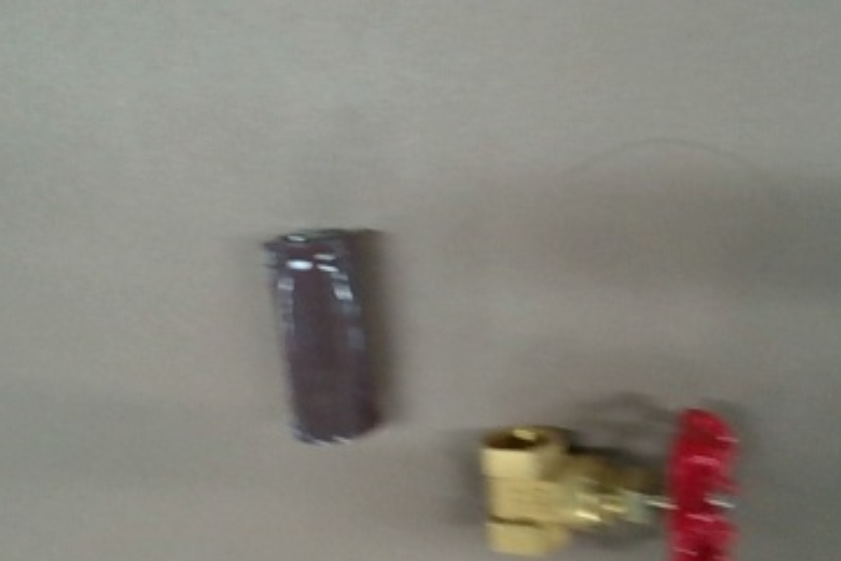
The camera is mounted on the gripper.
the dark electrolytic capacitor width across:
25 mm.
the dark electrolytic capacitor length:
62 mm.
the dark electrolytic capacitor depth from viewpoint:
264 mm.
